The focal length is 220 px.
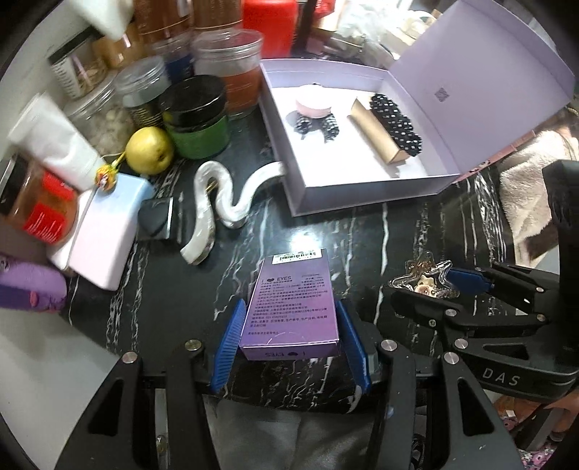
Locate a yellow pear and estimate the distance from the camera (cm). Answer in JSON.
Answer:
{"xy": [148, 150], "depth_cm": 17.8}

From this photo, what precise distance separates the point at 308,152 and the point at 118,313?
0.28 metres

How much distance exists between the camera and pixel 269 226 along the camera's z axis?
0.22m

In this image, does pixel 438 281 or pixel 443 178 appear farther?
pixel 443 178

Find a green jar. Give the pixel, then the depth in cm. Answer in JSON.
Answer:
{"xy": [199, 119], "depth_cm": 17.4}

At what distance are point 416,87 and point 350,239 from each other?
264 mm

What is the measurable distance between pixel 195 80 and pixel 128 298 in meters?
0.24

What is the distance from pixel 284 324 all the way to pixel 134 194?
0.19 metres

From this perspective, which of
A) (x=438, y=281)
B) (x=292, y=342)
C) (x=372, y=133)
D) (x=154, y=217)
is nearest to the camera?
(x=292, y=342)

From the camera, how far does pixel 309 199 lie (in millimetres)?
193

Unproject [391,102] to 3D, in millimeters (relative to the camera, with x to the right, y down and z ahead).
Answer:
(129, -177, 214)

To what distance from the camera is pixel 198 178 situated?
0.18 metres

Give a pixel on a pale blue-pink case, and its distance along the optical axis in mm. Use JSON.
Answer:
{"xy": [109, 228], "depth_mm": 166}

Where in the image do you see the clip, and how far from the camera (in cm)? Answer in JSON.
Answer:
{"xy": [422, 278], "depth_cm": 14.2}

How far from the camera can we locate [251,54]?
17.0 cm

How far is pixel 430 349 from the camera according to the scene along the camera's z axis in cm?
20.5

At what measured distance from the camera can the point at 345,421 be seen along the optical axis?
0.572ft

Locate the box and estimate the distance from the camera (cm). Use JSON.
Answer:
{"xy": [308, 195], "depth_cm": 18.6}

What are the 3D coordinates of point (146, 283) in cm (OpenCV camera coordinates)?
(-14.2, 3.9, 18.8)

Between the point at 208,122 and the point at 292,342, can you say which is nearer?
the point at 292,342

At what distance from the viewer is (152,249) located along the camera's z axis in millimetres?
198

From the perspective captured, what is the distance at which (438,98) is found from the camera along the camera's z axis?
0.21m
